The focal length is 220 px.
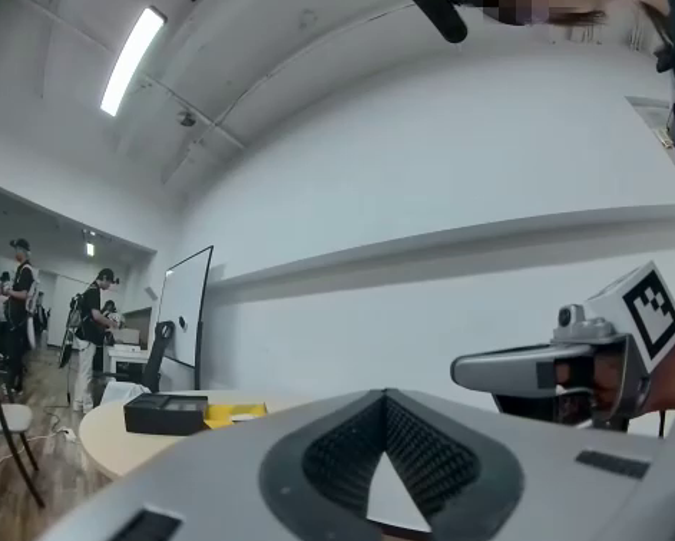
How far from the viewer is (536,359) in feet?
0.320

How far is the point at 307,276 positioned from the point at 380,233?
0.594m

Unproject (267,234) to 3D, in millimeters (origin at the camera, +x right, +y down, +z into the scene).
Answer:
(-485, -247, 1497)

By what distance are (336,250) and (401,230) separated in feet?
1.136

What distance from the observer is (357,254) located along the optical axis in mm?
1107

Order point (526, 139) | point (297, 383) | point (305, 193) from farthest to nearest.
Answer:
point (305, 193) → point (297, 383) → point (526, 139)

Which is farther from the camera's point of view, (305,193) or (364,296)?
(305,193)

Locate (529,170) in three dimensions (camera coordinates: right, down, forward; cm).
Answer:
(79.0, -45.7, 65.7)

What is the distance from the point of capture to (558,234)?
2.056 feet

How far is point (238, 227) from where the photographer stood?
1.788 m

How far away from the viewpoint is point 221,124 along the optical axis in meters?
2.070

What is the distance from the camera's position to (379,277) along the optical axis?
1082 millimetres

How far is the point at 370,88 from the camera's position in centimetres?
146.4

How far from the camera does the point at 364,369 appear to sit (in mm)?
977

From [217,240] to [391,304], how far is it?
5.762 feet

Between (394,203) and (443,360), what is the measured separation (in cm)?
75.6

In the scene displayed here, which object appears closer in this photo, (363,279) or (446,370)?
(446,370)

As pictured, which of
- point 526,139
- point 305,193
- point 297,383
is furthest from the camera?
point 305,193

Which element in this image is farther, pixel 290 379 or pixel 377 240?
pixel 290 379

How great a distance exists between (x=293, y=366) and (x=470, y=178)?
1.376 meters

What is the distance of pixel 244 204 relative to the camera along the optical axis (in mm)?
1867

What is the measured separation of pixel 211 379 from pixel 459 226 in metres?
2.227

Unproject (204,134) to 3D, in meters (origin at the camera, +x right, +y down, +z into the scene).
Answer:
(-1.532, -1.508, 2.116)
